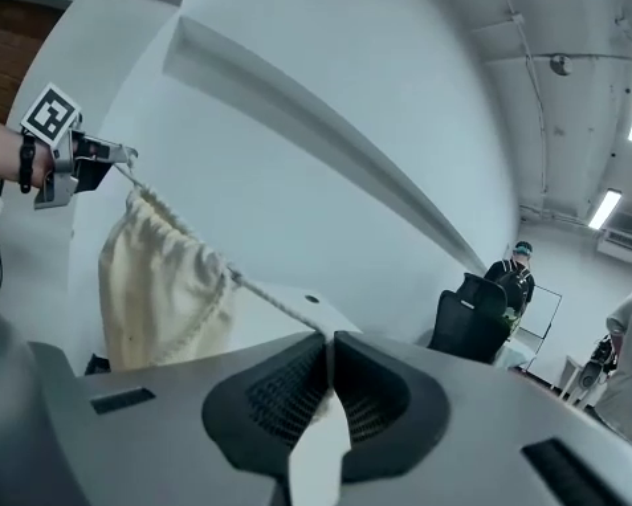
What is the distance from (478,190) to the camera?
4.983 ft

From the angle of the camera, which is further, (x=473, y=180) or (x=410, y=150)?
(x=473, y=180)

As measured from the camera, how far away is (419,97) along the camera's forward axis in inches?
32.21

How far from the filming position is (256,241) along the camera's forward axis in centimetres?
88.8

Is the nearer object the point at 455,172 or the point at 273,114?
the point at 273,114

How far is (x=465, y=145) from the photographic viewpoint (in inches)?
46.38

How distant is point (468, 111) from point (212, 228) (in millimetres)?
1917

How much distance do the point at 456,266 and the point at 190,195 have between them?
8.873 ft

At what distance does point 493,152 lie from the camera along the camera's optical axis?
1518mm

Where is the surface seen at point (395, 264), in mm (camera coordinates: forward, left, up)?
(1461, -603, -94)

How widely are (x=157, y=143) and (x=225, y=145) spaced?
26.0 cm

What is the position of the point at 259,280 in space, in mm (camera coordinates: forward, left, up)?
(962, 275, -134)

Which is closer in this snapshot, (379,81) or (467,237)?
(379,81)

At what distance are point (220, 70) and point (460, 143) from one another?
1571 millimetres

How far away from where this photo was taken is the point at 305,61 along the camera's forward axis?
0.534 m

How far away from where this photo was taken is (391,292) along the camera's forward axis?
1.568 metres

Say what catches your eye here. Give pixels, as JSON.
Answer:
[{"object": "bag", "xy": [162, 281]}]

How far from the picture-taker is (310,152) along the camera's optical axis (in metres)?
0.851
